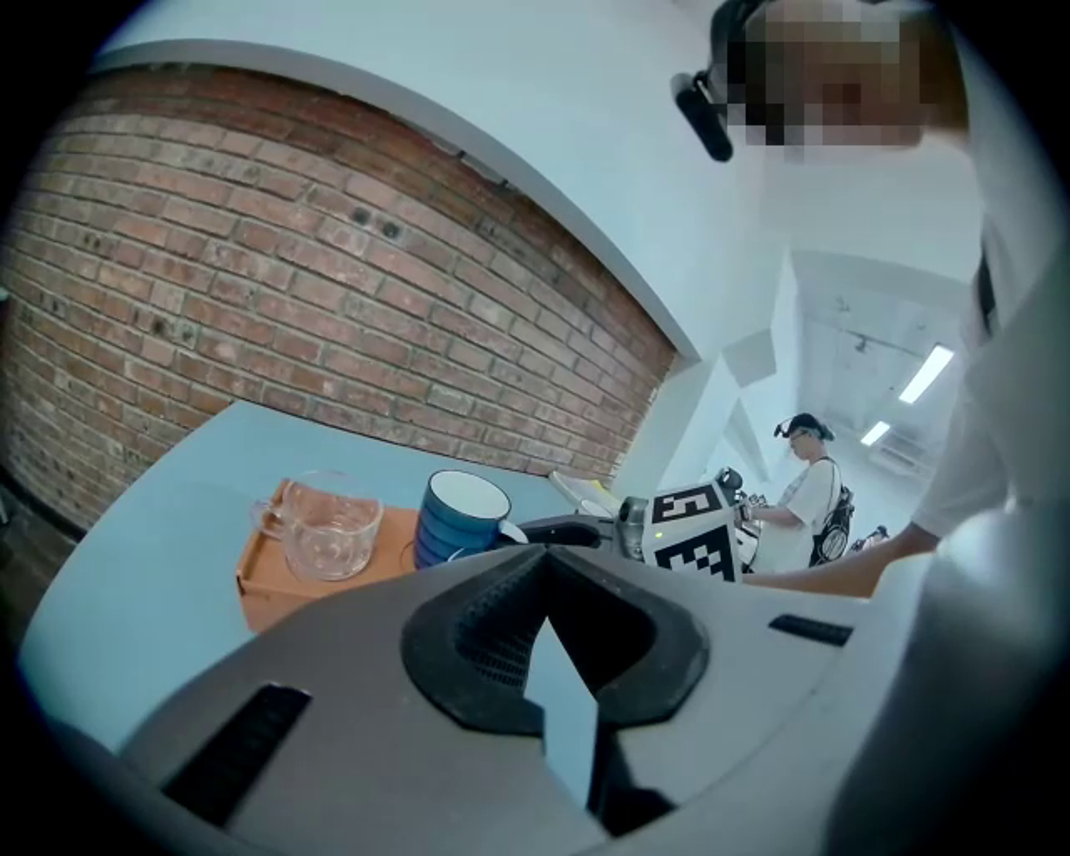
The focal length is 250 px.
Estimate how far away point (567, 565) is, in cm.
9.4
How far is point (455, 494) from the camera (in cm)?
20.8
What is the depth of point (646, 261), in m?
0.572
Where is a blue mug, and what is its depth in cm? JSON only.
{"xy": [465, 509], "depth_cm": 19.5}
